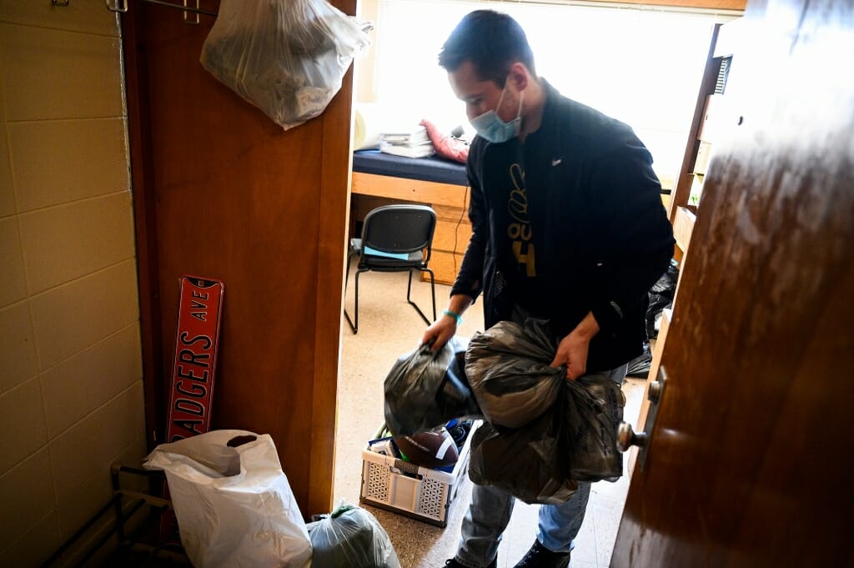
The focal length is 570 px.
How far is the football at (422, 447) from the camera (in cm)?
186.6
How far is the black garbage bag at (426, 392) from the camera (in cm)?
142.3
